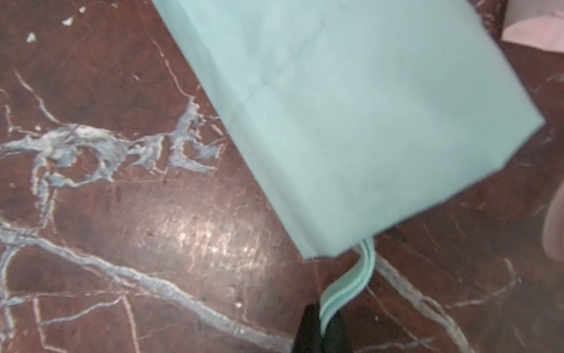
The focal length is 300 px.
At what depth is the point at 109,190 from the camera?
0.390 feet

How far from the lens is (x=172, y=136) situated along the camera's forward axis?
0.368 ft

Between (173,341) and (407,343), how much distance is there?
0.081 metres

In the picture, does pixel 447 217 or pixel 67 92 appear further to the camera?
pixel 67 92

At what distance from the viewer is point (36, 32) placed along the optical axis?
0.119 m

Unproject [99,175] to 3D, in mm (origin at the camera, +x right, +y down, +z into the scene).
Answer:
(-64, -1, 119)

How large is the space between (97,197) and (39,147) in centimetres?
2.8

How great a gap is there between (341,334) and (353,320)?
1.03 inches

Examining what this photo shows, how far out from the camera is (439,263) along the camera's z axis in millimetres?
98

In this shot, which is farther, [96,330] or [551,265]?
[96,330]

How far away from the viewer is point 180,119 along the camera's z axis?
0.111 m

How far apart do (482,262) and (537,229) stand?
2.0cm

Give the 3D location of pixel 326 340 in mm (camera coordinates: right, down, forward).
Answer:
(12, 38, 80)

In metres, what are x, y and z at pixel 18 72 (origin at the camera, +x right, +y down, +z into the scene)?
(-0.096, -0.036, 0.122)

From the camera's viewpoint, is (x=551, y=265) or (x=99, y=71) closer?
(x=551, y=265)

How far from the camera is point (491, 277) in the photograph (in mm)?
95

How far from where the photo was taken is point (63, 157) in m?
0.121

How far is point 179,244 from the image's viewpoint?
0.115m

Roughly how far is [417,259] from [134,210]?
0.327 feet

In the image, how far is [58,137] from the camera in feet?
0.397

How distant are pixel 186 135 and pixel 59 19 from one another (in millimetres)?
62
